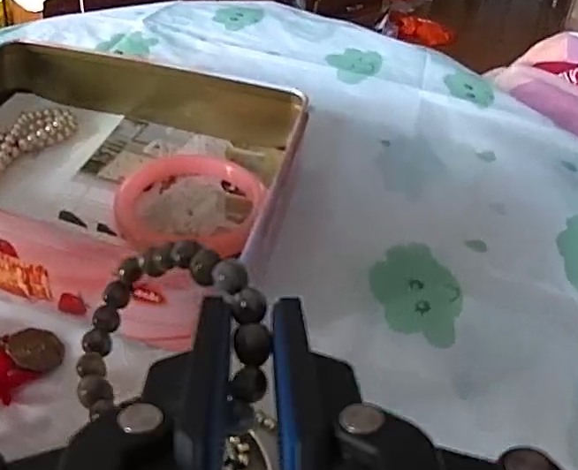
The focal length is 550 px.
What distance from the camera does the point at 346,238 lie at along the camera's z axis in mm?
274

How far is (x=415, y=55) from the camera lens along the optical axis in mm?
451

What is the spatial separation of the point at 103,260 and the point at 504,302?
184 millimetres

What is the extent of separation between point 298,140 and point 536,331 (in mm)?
150

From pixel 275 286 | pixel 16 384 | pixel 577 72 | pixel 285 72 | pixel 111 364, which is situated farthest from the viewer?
pixel 577 72

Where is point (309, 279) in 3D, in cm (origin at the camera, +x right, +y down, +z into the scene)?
(1.0, 2.1, 24.9)

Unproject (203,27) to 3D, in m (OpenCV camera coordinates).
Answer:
(-0.072, -0.177, 0.436)

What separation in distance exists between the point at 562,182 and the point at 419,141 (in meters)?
0.103

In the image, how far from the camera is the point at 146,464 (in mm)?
71

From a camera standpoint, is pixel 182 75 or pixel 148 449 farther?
pixel 182 75

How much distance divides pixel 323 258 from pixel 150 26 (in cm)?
28.0

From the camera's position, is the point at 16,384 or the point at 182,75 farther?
the point at 182,75

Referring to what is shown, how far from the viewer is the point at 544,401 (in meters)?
0.206

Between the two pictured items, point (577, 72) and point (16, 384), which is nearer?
point (16, 384)

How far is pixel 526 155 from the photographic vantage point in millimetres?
348

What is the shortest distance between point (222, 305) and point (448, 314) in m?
0.157

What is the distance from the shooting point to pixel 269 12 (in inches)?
18.96

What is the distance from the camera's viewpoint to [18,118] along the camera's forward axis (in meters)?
0.301

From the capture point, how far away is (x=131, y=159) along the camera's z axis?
298mm

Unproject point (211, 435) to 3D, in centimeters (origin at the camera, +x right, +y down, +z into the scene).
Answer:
(-1.1, 2.9, 7.5)

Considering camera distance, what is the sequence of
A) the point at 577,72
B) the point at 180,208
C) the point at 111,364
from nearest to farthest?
the point at 111,364, the point at 180,208, the point at 577,72

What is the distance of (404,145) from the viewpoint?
0.346 m

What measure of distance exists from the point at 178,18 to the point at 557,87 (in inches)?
16.53
